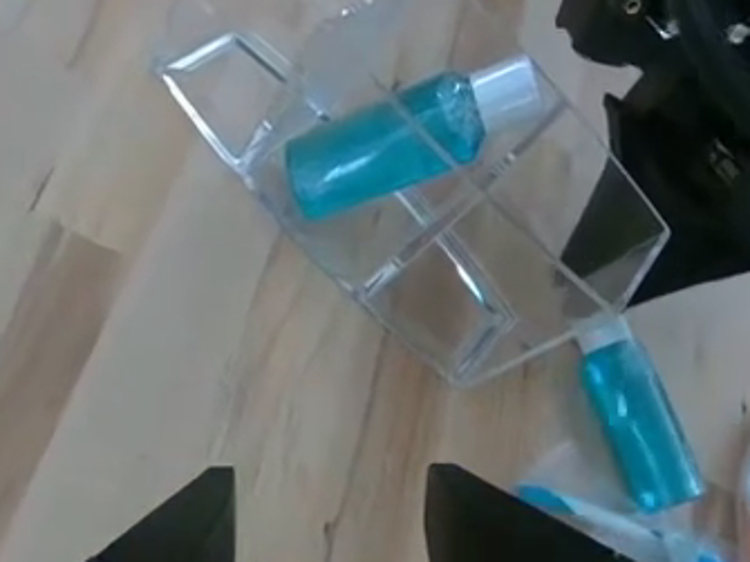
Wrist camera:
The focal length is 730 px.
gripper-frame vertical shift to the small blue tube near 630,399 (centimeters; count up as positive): -6.1
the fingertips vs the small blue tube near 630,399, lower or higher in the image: lower
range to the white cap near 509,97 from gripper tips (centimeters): 17.5
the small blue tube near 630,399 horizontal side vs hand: right
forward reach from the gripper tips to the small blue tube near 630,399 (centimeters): 18.8
